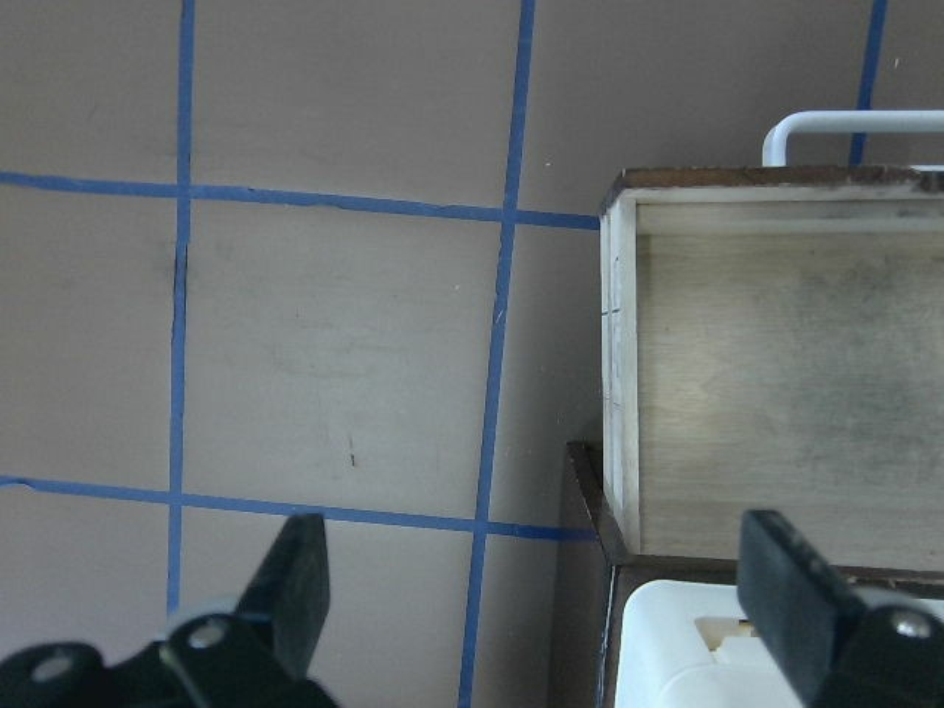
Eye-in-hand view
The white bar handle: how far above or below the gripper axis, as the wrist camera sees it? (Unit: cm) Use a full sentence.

In the tool frame, the up-or-down offset from the tool line to the white bar handle is 11.4 centimetres up.

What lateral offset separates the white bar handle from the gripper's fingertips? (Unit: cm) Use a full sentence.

Laterally, the white bar handle lies away from the gripper tips by 15.1 centimetres to the right.

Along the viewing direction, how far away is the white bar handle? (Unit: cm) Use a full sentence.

The z-distance from the camera to the white bar handle is 35.0 centimetres.

